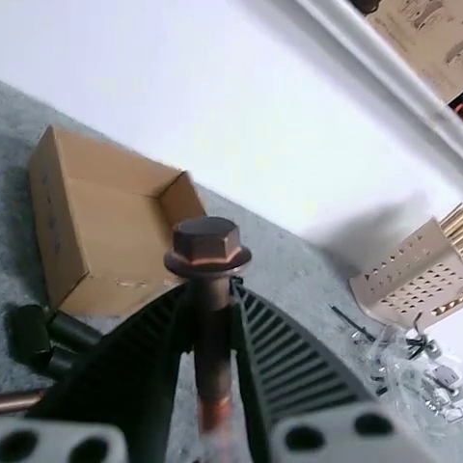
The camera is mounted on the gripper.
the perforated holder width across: 15.0 cm.
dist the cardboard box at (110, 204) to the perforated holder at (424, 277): 42.9 cm.
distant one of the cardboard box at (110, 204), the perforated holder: The perforated holder.
